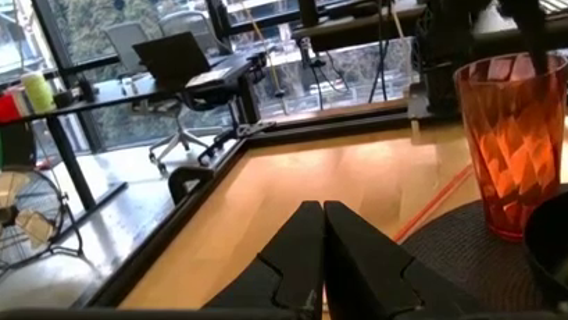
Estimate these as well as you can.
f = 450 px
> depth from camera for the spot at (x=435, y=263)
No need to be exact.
17 inches
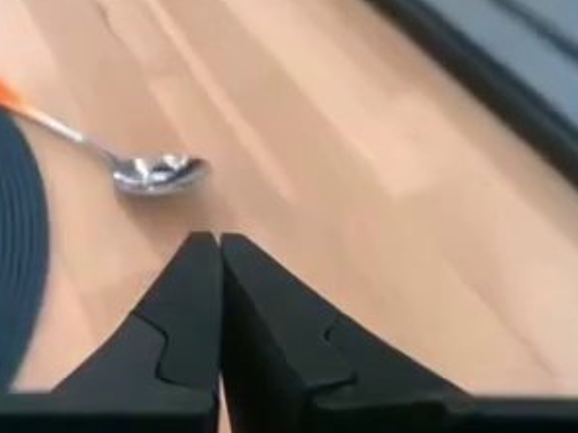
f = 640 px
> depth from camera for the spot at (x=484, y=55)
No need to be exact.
19 inches
